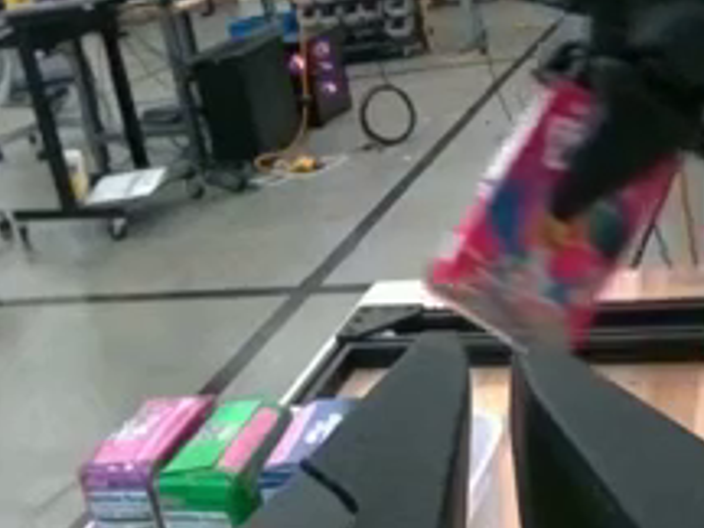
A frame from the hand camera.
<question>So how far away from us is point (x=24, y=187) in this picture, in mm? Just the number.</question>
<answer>3866</answer>
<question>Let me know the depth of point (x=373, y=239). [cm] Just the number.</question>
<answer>295.3</answer>
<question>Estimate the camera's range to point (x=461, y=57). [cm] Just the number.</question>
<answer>466.9</answer>
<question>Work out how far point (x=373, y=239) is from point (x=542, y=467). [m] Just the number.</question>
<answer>2.865</answer>
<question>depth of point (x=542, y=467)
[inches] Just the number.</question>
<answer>3.6</answer>
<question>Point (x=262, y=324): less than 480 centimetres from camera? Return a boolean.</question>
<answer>True</answer>
